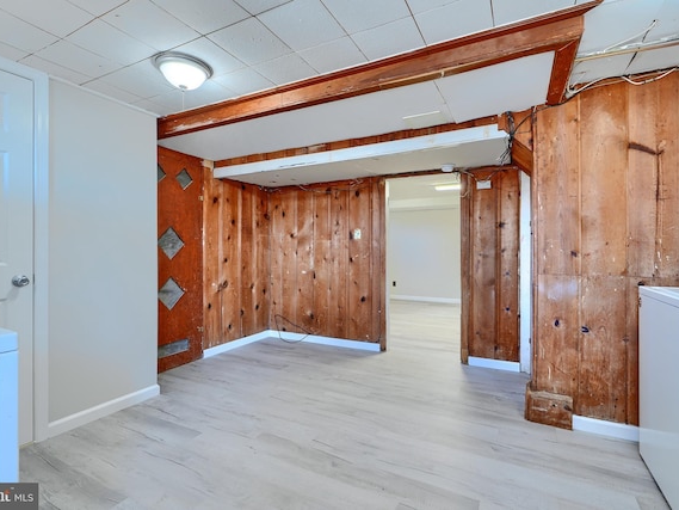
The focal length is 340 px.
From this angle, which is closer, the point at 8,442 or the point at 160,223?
the point at 8,442

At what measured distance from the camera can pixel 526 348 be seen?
3289 millimetres

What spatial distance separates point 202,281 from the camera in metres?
3.68

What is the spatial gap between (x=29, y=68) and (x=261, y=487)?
271 cm

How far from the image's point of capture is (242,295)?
14.0 feet

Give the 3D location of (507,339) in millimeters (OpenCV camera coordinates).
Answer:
(1700, 857, 3419)

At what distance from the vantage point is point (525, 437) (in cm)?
210

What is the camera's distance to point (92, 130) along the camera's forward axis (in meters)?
2.32

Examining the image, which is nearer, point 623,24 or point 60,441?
point 623,24

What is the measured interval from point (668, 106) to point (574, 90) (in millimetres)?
497

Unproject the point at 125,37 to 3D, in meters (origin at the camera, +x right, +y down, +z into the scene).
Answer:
(-1.10, -1.11, 1.73)

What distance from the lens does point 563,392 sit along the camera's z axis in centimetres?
221

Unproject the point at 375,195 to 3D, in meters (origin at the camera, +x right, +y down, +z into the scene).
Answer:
(0.43, -0.72, 4.08)

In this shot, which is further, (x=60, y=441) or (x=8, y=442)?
(x=60, y=441)

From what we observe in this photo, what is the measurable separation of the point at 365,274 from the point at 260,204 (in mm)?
1711

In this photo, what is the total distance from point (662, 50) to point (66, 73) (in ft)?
11.1

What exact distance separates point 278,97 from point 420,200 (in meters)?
5.21

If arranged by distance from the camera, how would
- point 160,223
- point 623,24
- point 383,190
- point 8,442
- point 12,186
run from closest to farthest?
point 8,442 → point 623,24 → point 12,186 → point 160,223 → point 383,190

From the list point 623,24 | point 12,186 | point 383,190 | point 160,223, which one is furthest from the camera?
point 383,190

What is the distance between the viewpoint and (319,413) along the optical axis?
2.42 meters

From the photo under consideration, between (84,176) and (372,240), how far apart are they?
283cm

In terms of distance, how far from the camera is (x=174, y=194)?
3.35 m

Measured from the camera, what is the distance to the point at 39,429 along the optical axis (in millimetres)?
2027
